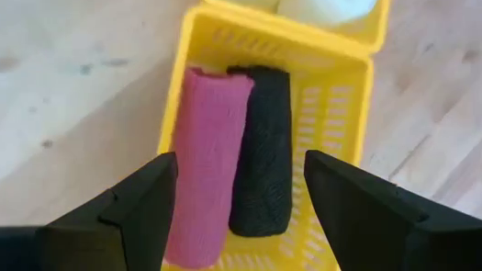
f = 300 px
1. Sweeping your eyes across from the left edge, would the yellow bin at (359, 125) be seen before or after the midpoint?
after
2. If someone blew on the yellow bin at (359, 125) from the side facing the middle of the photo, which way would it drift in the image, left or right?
right
